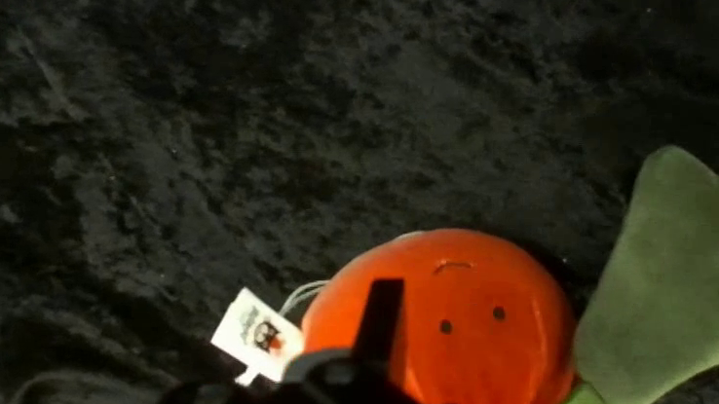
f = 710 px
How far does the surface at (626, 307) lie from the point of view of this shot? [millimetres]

192mm

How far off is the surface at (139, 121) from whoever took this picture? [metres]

0.268m

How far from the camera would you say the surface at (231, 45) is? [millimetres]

247mm

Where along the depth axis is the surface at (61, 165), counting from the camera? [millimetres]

284mm

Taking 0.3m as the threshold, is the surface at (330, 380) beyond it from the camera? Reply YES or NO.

NO

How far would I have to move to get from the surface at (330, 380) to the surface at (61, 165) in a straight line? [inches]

8.0in

